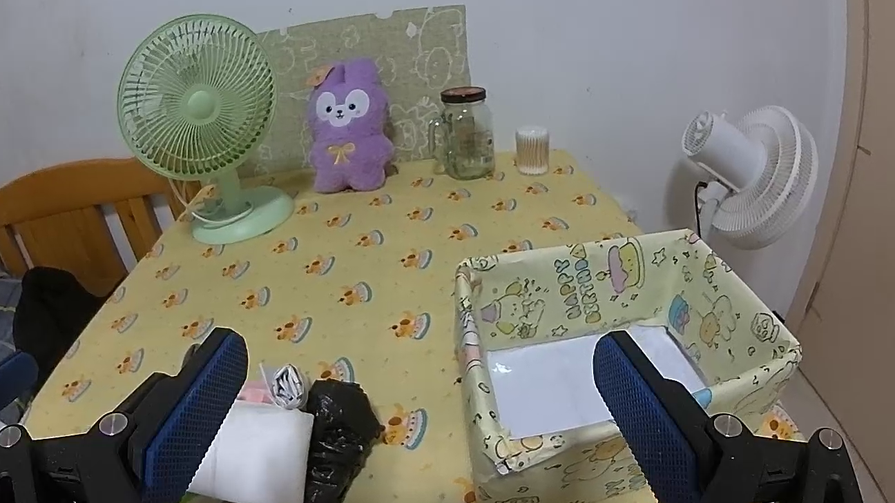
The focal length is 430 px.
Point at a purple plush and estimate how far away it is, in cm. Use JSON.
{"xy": [347, 109], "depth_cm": 66.2}
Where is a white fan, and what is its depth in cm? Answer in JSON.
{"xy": [762, 159], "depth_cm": 58.6}
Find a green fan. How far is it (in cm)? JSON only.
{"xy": [198, 94], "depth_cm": 44.5}
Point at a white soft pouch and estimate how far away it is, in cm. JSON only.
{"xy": [255, 461], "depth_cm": 20.9}
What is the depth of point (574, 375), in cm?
29.3
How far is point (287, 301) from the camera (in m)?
0.441
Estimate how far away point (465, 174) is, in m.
0.687
